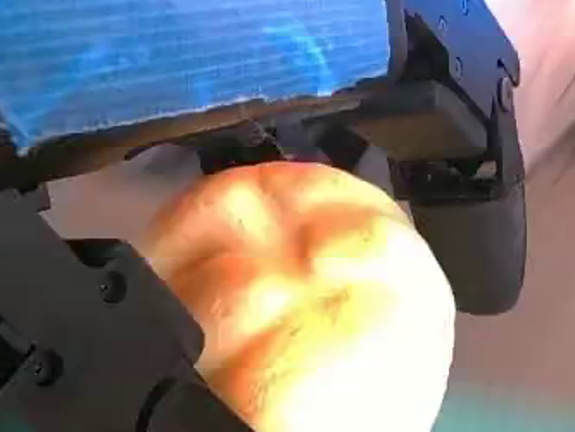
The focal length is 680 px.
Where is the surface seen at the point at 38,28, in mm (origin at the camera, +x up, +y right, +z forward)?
(15, -20, 58)

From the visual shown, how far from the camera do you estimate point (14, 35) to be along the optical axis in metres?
0.057

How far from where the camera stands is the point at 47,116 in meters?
0.060

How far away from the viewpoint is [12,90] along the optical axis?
0.058m

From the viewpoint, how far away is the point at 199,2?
2.64 inches

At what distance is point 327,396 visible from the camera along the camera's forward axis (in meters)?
0.104

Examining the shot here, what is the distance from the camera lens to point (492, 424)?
1.099 feet

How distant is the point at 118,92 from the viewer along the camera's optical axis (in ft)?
0.208

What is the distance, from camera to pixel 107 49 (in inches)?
2.44

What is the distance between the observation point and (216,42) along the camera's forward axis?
0.069 metres

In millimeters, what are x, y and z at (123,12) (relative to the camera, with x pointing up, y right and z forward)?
(18, -14, 62)
